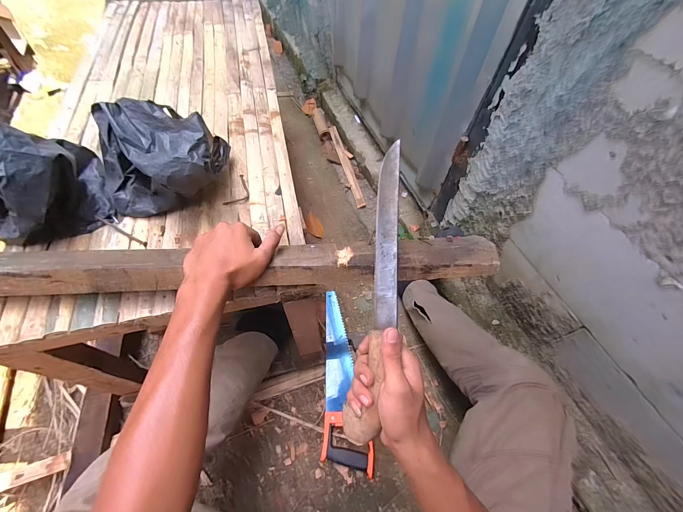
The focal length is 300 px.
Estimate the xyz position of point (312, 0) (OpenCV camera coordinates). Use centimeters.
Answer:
(-12.9, -115.1, 133.7)

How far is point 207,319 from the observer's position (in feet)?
1.059

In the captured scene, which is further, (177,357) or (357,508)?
(357,508)

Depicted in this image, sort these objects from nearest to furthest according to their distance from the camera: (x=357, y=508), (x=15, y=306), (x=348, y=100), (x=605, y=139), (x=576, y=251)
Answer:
1. (x=15, y=306)
2. (x=605, y=139)
3. (x=576, y=251)
4. (x=357, y=508)
5. (x=348, y=100)

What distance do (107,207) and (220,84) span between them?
422 mm

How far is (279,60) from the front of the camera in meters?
1.674

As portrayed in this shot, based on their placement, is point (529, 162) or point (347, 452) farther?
point (347, 452)

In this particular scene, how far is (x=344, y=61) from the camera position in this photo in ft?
4.105

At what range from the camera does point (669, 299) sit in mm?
465

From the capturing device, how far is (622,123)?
0.452 meters

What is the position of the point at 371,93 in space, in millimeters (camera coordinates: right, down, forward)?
(114, -610, 1116)

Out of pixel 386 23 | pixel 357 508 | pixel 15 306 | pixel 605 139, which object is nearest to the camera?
pixel 15 306

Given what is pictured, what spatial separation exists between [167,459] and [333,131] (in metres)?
1.292

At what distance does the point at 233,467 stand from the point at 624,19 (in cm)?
106.9

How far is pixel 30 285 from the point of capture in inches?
15.04

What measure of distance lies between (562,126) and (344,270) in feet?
1.571

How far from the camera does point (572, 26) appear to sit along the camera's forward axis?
463 millimetres

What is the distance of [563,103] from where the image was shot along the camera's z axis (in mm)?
513

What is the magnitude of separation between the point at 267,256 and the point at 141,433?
0.702ft

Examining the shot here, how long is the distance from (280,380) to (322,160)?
33.91 inches

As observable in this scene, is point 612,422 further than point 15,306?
Yes

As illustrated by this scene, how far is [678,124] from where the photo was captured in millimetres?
397

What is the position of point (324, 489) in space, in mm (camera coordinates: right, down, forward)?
(-38, 524, 666)
